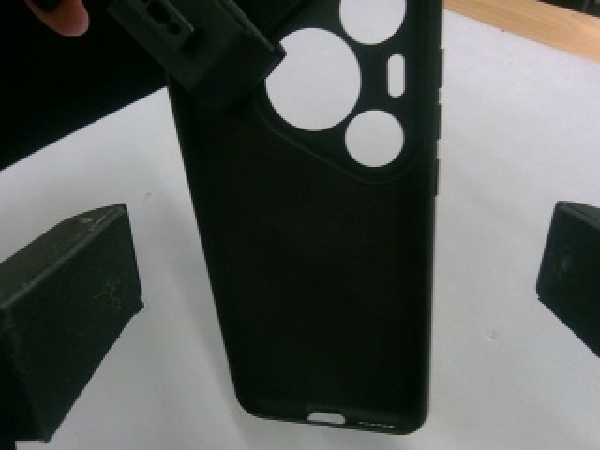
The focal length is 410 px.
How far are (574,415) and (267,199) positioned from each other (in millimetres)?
175

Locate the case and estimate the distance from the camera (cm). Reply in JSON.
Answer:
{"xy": [325, 244], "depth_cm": 13.6}

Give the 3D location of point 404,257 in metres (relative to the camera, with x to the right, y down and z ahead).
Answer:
(0.034, 0.011, 0.131)

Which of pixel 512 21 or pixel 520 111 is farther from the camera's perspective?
pixel 512 21

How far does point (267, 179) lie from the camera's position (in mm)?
131

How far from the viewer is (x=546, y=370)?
7.80 inches

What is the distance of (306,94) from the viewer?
1.284ft

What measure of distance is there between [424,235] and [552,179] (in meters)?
0.198

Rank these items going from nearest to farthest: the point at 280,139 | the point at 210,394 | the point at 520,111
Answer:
the point at 280,139 < the point at 210,394 < the point at 520,111

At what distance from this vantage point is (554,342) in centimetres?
20.5

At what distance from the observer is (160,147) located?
0.385 meters

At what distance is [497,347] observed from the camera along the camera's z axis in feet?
0.687

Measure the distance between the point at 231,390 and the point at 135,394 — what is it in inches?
2.31

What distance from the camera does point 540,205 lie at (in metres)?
0.259

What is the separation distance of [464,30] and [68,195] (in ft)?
1.349

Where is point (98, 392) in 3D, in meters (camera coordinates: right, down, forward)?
(-0.120, 0.100, 0.243)

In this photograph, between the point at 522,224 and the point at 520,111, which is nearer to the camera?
the point at 522,224

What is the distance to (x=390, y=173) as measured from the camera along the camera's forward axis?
12.2cm
